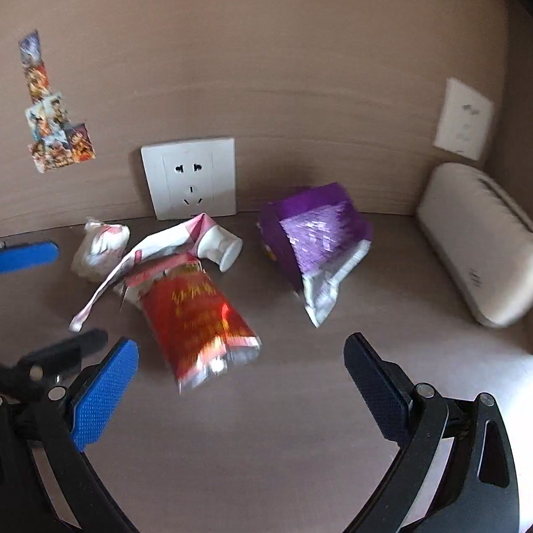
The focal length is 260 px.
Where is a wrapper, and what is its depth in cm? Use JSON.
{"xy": [314, 232], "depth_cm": 17.4}
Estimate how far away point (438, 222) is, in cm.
21.2
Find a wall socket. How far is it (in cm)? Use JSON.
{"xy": [189, 176], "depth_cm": 22.6}
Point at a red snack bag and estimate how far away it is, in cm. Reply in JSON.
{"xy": [203, 338], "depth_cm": 13.5}
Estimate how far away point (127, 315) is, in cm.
18.5
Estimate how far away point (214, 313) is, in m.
0.144
